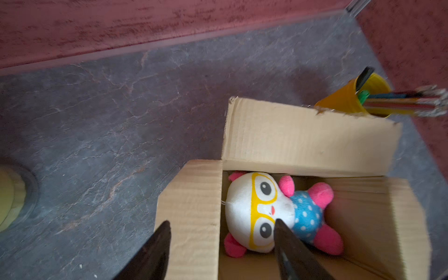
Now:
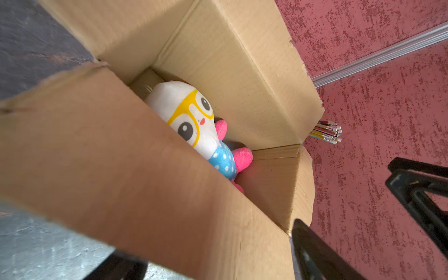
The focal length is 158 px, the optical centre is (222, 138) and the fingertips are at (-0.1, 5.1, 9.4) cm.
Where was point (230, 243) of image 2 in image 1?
out of view
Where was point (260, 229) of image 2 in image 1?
out of view
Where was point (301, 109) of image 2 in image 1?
[364, 151]
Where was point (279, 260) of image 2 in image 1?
out of view
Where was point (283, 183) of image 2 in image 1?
[381, 228]
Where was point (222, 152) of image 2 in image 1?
[300, 211]
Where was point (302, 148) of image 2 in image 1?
[388, 180]
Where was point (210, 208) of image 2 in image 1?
out of view
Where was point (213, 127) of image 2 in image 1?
[282, 202]
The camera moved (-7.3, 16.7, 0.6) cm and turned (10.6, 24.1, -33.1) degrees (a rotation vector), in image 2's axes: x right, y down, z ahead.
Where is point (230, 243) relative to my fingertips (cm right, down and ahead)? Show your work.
In image 1: out of view, so can't triangulate
Estimated depth ≈ 11.4 cm
Right of the camera ≈ 0.6 cm
Down from the camera ≈ 7.1 cm
From the fingertips = (right, down, depth) - fingertips = (0.6, 7.1, 11.4) - (-0.1, 5.1, 9.4) = (0.7, 2.0, 2.0) cm
Would the fingertips close on that exact spot? no
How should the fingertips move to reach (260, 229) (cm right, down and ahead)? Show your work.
In image 1: out of view, so can't triangulate
Estimated depth ≈ 14.6 cm
Right of the camera ≈ 3.5 cm
Down from the camera ≈ 7.8 cm
From the fingertips = (right, down, depth) - fingertips = (3.5, 7.8, 14.6) - (-0.1, 5.1, 9.4) = (3.6, 2.7, 5.2) cm
Would the fingertips close on that exact spot? no
